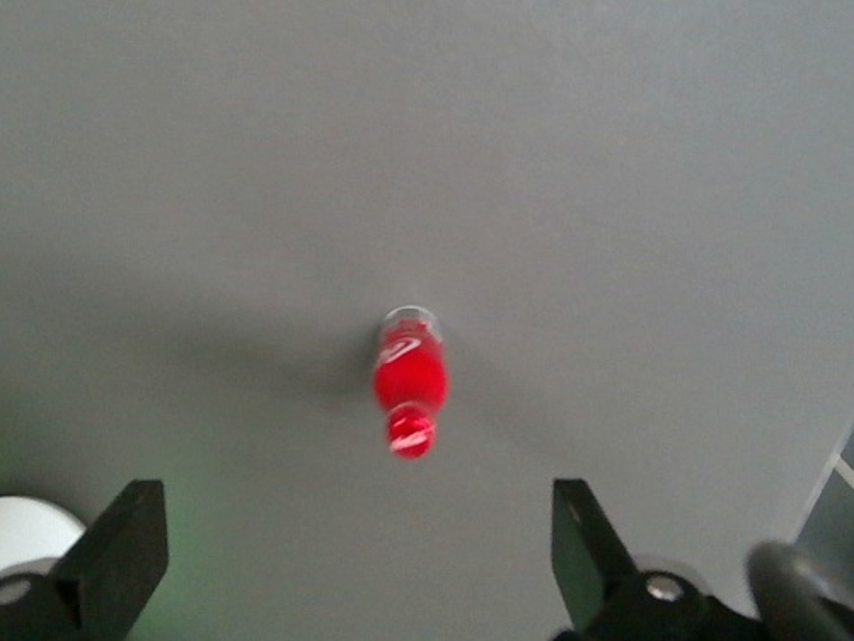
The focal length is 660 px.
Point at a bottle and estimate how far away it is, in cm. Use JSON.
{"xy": [409, 367], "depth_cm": 44.7}
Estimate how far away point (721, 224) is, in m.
0.54
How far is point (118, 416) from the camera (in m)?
0.57
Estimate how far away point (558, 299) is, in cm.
54.8
